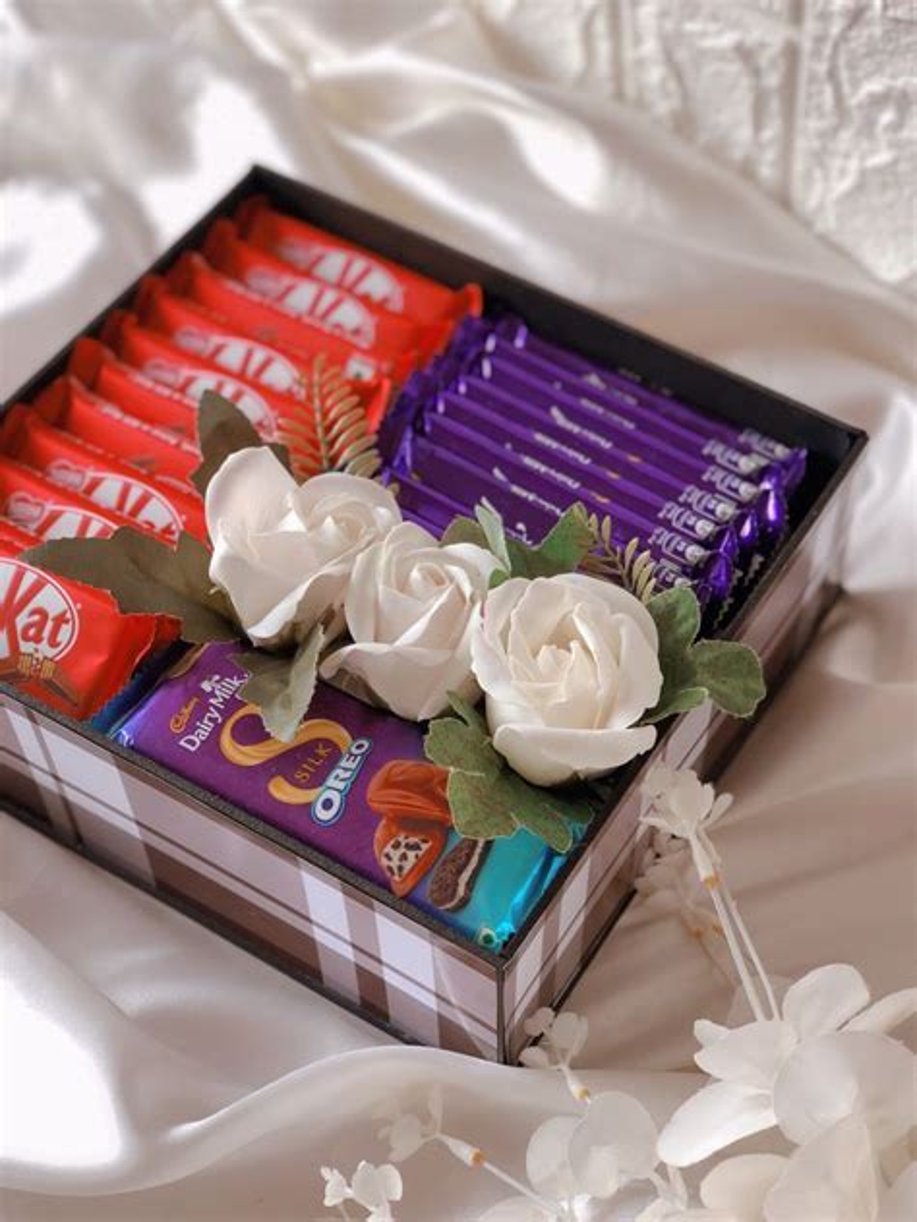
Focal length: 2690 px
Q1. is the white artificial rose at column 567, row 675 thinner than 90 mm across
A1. yes

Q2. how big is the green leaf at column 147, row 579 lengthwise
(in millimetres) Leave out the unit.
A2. 65

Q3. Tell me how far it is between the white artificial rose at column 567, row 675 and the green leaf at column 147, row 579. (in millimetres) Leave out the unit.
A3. 142

